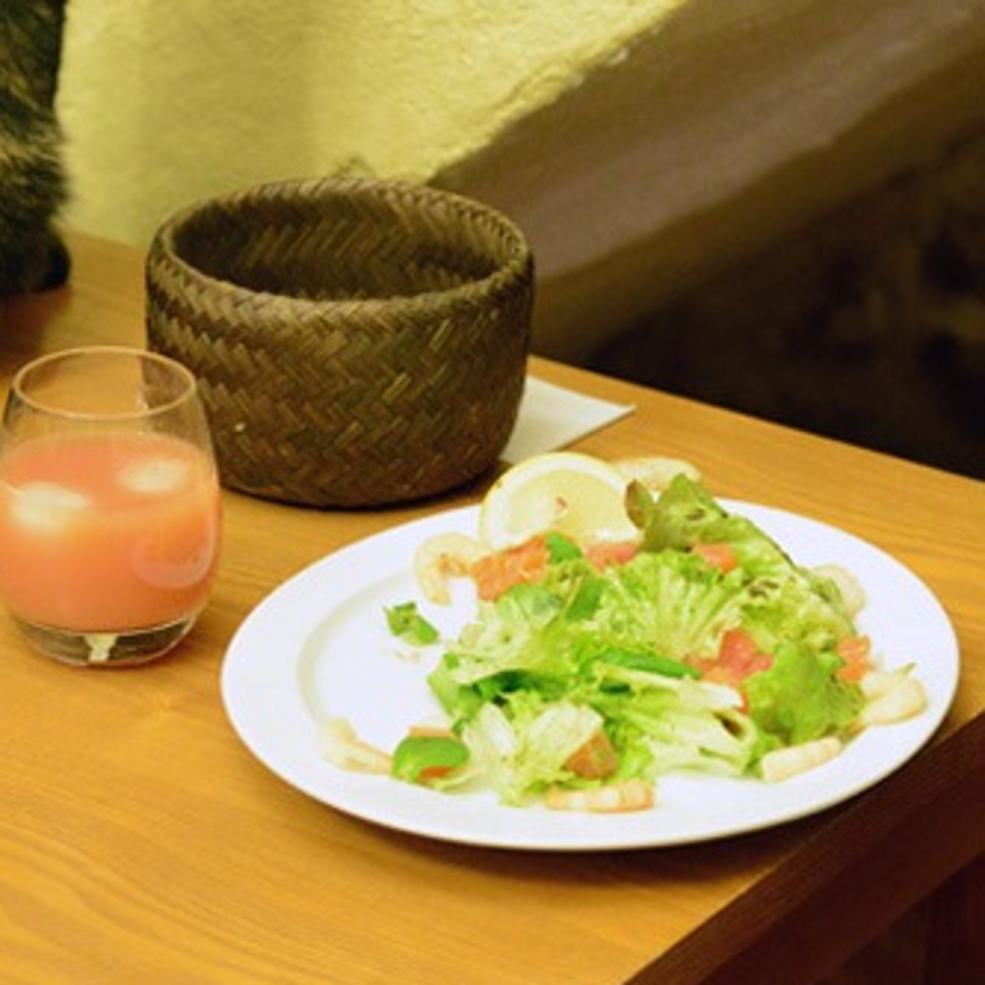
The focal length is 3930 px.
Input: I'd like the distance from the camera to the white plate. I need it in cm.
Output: 138
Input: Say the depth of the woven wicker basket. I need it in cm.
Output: 149
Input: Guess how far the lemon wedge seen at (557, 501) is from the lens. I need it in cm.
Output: 144
